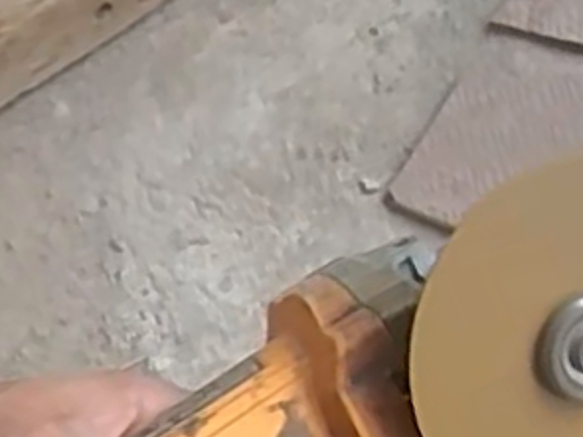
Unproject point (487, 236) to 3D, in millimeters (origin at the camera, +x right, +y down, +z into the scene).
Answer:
(51, 5, 300)

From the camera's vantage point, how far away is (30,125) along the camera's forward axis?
0.611 metres

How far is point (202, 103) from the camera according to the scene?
0.615 m

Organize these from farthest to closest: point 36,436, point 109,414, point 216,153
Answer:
point 216,153
point 109,414
point 36,436

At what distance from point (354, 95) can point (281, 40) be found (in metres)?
0.055

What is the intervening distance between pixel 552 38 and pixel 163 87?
0.698 feet

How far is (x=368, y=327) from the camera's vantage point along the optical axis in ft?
1.025

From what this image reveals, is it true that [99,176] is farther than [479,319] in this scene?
Yes

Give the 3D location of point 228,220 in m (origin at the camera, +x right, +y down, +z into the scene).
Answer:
(-0.032, 0.001, 0.588)

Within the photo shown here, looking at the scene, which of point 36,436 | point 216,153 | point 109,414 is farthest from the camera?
point 216,153

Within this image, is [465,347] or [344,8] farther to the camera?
[344,8]

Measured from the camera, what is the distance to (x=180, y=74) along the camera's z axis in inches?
24.67

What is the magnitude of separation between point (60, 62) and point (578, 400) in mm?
382

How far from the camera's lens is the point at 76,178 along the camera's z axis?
60.1cm

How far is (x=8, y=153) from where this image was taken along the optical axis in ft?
1.990

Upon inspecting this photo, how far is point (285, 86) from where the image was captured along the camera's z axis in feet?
2.027

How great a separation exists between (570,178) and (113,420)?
14.6cm

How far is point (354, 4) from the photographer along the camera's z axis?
2.125ft

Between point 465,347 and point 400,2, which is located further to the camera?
point 400,2

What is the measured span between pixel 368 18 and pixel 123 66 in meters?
0.137

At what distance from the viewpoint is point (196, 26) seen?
2.103 feet

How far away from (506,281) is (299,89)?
0.329 metres

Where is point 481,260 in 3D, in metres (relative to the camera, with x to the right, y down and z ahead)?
(0.049, 0.011, 0.300)
